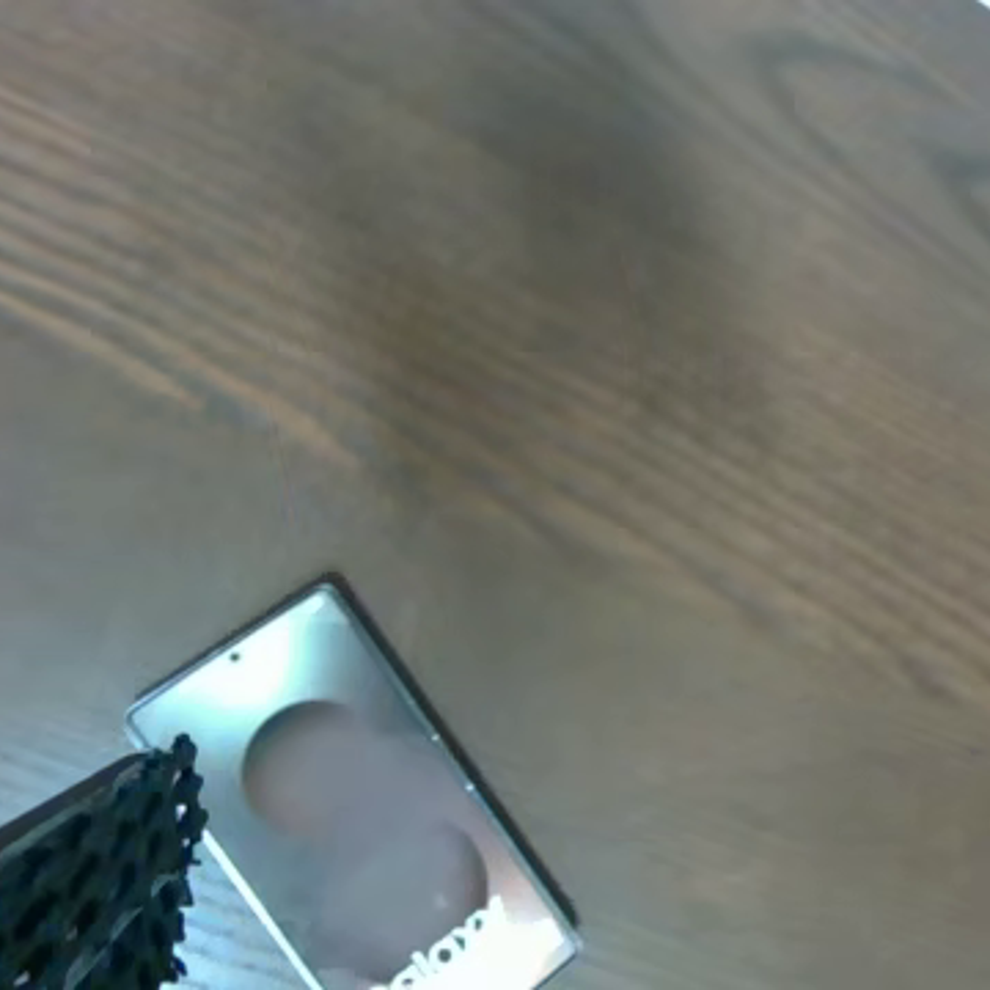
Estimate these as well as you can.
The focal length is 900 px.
(1) What vertical jog, in the tool frame, puts the fingertips in line with the phone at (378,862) in cm?
Solution: down 17.5 cm
(2) Distance the end effector must still advance to draw even with the phone in cm?
Solution: 14.8 cm
(3) left or right to line up w/ the phone?
Solution: left
